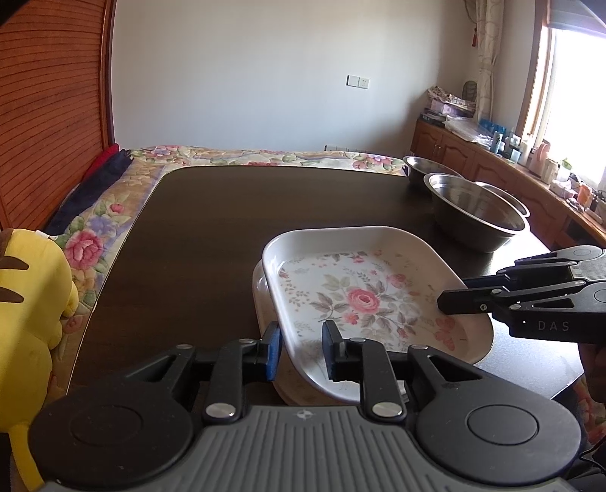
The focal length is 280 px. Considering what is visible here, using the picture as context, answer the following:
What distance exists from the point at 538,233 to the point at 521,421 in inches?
59.99

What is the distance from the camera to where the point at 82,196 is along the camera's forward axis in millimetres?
645

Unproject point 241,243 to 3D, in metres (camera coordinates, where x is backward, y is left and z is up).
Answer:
(-0.291, 0.069, 0.020)

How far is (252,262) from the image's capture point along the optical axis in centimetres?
26.8

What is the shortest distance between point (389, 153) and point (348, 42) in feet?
3.336

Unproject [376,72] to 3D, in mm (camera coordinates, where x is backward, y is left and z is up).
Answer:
(-1751, -529, 1457)

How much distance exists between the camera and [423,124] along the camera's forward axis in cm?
198.3

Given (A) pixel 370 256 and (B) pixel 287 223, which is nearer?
(A) pixel 370 256

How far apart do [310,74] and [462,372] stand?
7.061 ft

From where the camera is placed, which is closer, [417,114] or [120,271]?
[120,271]

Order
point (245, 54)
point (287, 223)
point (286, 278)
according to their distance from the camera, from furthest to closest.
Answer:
point (245, 54), point (287, 223), point (286, 278)

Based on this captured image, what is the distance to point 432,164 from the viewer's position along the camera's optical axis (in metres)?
0.512

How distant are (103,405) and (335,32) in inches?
88.63

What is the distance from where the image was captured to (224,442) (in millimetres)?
49

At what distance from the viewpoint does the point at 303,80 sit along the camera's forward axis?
5.685 feet

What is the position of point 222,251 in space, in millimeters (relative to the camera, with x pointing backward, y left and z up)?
(-275, 85, 11)

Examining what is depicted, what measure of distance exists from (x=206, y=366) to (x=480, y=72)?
2.444 metres

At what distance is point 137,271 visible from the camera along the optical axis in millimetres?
237

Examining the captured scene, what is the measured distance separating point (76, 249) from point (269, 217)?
54.2 cm

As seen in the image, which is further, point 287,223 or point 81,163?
point 81,163

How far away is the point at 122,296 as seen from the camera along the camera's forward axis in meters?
0.211

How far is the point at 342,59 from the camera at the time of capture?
1662 mm

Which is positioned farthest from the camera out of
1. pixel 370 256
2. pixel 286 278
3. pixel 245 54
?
pixel 245 54
